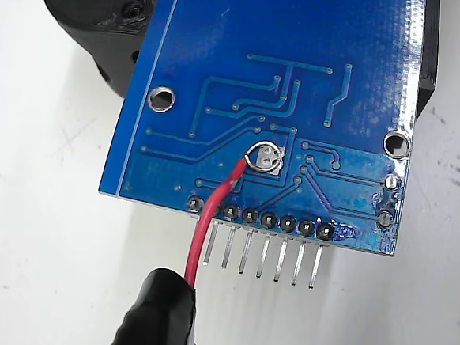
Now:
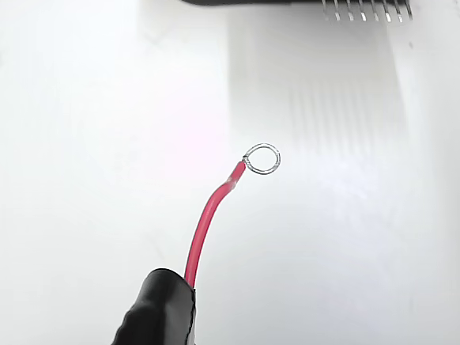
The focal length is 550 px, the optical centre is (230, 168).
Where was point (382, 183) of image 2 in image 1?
out of view
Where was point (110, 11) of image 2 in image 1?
[34, 88]
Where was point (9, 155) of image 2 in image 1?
out of view
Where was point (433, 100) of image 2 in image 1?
[360, 306]
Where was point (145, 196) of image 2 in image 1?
[27, 327]
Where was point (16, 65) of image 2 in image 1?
out of view
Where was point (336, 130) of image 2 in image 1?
[226, 319]
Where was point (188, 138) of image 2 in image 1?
[74, 281]
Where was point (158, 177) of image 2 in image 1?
[40, 312]
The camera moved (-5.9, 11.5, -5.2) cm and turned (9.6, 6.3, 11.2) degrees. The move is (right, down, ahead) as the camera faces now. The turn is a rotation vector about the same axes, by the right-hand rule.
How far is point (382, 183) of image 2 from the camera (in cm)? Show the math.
Same point in image 1: out of view, so can't triangulate
Depth by eye ≈ 24.2 cm
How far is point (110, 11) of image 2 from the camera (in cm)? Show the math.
Same point in image 1: (34, 88)
Lens distortion: too large to triangulate
Depth by eye ≈ 29.8 cm
